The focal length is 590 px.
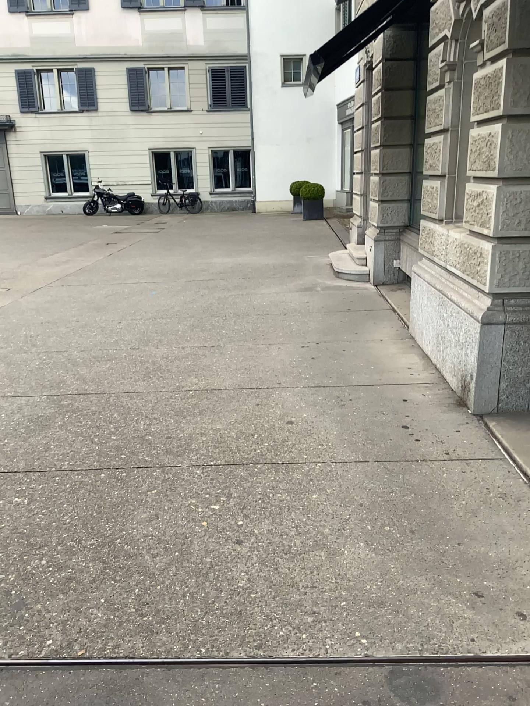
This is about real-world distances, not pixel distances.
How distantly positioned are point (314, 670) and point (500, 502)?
133 cm

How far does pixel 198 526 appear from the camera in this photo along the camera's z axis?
8.51ft

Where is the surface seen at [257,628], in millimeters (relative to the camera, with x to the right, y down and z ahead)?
(-24, 963, 1997)

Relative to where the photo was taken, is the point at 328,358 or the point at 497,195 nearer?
the point at 497,195

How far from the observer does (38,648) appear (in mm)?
1971

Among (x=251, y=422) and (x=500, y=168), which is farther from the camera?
(x=251, y=422)

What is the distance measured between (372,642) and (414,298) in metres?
3.22

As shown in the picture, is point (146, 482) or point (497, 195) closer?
point (146, 482)

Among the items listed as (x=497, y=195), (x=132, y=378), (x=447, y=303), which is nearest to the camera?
(x=497, y=195)

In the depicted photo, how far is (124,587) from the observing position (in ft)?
7.32

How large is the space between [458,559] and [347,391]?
1879mm

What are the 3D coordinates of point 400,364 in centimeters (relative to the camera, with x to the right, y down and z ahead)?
(109, 15, 470)

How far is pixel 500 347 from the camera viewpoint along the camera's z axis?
11.2 ft

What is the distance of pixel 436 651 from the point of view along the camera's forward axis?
74.0 inches

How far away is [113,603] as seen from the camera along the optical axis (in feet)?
7.04

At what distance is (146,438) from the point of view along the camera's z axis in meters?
3.49

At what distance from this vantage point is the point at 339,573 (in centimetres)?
226

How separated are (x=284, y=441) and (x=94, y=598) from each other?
147 cm

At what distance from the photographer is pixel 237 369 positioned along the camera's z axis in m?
4.66

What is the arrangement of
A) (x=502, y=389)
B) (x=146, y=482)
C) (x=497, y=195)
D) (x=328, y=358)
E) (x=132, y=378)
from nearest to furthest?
(x=146, y=482) → (x=497, y=195) → (x=502, y=389) → (x=132, y=378) → (x=328, y=358)

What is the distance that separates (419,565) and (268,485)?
2.86 ft

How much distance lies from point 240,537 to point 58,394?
226 centimetres

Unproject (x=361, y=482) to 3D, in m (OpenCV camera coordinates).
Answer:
(0.48, 0.68, 2.92)
